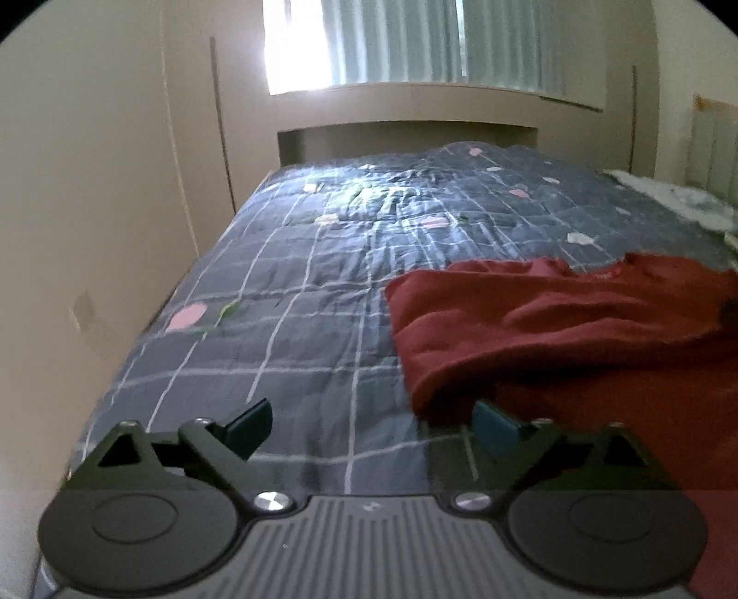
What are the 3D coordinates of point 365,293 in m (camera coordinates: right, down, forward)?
(-0.008, -0.025, 0.324)

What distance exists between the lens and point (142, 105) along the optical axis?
1036 mm

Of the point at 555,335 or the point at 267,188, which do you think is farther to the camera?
the point at 267,188

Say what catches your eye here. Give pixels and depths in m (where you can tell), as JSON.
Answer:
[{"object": "dark red garment", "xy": [553, 332], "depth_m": 0.212}, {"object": "beige wardrobe wall", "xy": [92, 184]}, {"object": "bed", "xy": [322, 286], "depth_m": 0.338}]

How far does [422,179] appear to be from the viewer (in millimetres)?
761

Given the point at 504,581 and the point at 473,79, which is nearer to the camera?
the point at 504,581

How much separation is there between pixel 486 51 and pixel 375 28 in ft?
2.308

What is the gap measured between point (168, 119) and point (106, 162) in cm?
57.4

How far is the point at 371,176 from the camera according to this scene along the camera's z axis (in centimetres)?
79.0

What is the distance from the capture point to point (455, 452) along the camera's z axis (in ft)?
0.577

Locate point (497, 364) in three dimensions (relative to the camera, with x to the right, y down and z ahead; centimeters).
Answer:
(7.0, 2.5, 18.5)

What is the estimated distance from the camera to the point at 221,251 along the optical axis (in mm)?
446

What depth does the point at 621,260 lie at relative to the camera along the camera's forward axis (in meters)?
0.364

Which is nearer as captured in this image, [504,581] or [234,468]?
[504,581]

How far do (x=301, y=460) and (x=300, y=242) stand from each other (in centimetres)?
33.0

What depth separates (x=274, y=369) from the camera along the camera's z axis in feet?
0.772

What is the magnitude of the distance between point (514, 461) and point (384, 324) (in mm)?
210

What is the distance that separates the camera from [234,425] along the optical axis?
0.110m
